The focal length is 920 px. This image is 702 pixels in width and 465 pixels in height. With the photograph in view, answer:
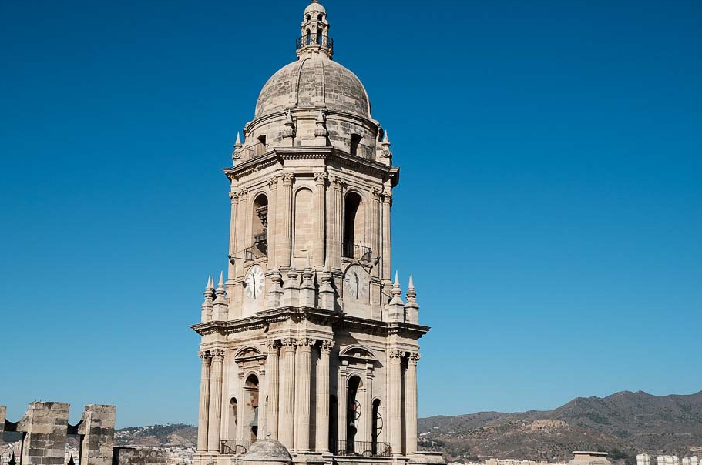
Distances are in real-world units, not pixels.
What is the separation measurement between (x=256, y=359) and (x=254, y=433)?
361 cm

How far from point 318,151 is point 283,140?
2322mm

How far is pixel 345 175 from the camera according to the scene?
4515 centimetres

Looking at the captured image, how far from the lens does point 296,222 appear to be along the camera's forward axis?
1731 inches

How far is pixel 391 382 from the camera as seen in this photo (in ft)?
143

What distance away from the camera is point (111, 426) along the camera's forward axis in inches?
1147

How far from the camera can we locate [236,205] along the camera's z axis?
4714 centimetres

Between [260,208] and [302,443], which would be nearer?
[302,443]

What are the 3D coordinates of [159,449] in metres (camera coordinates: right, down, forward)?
(-6.54, 7.42, 31.32)

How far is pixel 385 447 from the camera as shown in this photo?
43073 millimetres

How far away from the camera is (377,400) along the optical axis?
4363 cm

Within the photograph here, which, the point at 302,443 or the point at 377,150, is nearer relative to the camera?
the point at 302,443

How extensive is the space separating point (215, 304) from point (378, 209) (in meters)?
9.45

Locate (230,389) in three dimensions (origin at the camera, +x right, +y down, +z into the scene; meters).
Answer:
(-5.81, 7.58, 44.47)

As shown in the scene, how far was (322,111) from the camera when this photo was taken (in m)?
45.2

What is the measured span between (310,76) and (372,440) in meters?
18.4

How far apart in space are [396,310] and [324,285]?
421 centimetres

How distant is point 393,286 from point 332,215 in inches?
184

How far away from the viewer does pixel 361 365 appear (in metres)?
43.2

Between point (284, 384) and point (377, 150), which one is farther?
point (377, 150)

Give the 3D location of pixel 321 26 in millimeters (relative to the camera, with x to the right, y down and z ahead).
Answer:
(-1579, -11109, 49523)
